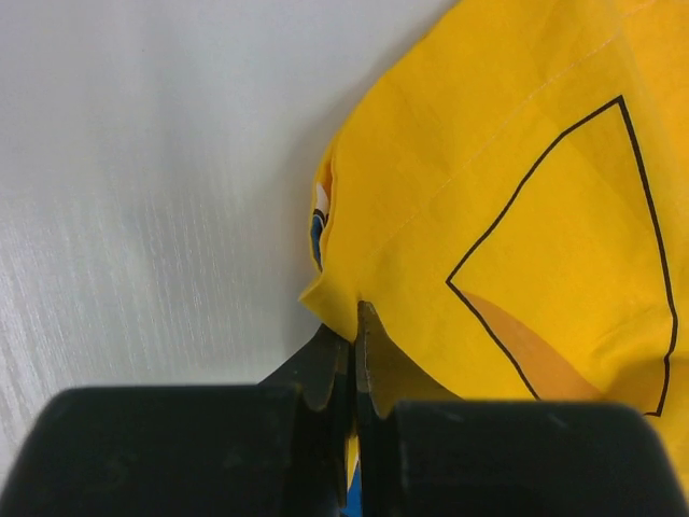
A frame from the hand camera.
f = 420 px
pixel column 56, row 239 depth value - 113 mm
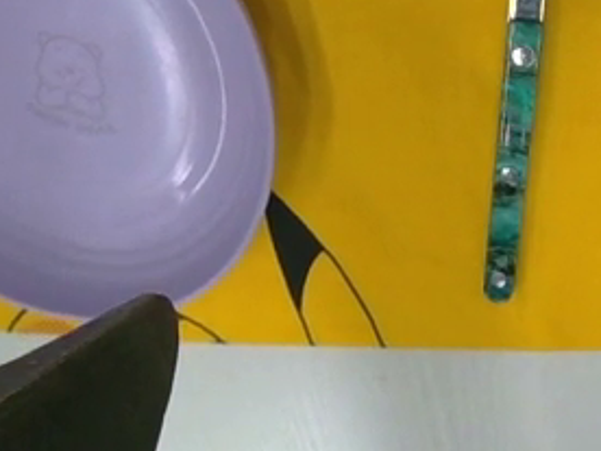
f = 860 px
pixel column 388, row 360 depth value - 376 mm
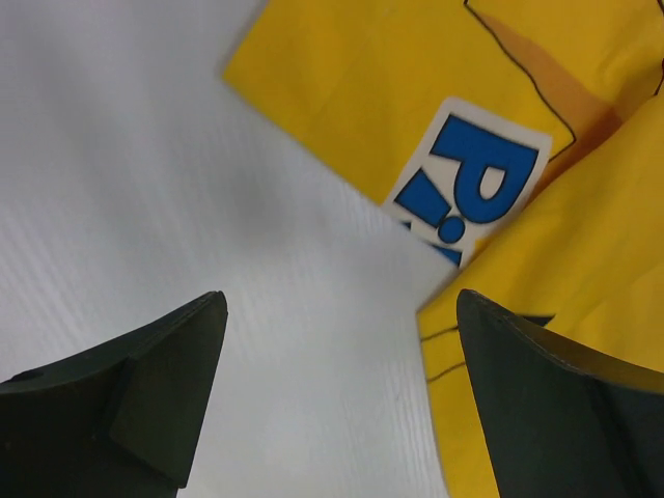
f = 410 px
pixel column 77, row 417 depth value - 67 mm
